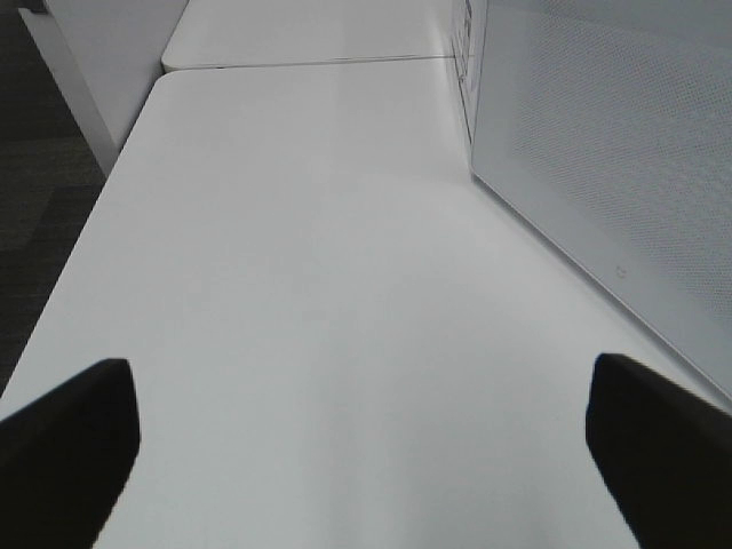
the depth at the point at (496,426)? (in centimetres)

It's about 36.5 cm away.

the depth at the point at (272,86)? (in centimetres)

It's about 65.8 cm away.

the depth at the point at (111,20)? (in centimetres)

It's about 59.6 cm away.

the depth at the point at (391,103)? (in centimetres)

It's about 61.6 cm away.

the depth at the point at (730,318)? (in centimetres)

It's about 33.8 cm away.

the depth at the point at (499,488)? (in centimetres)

It's about 33.9 cm away.

